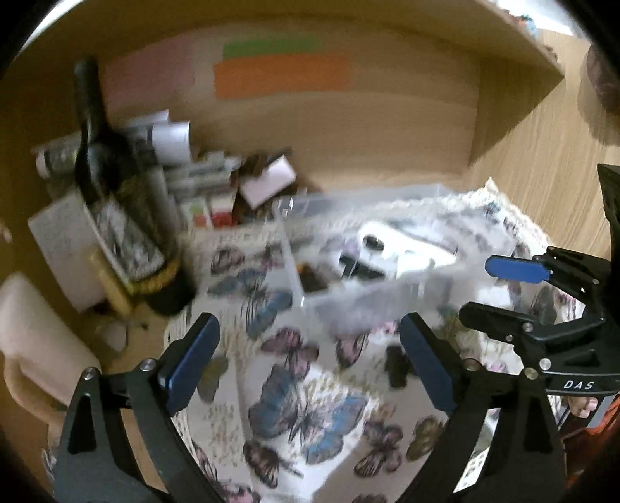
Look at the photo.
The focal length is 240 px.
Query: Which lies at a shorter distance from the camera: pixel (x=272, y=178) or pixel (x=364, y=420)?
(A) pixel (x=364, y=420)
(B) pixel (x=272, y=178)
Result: (A)
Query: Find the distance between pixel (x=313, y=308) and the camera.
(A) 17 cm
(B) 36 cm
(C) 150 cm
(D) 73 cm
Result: (A)
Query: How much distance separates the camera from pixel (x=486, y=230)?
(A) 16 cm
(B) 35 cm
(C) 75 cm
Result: (B)
